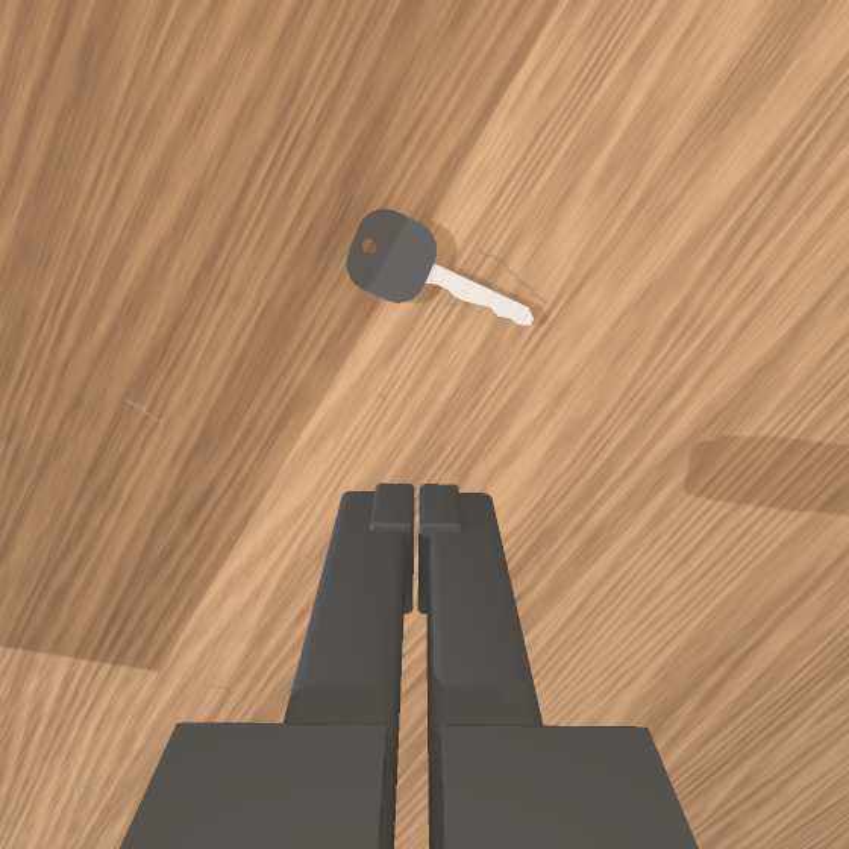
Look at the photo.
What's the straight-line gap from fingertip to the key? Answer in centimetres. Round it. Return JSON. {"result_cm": 7}
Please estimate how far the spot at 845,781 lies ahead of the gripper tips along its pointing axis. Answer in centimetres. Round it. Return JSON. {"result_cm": 6}
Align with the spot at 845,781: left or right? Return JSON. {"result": "right"}
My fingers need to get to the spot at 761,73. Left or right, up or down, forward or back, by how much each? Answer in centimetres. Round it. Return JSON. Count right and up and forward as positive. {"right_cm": 8, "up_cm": 9, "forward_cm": 6}
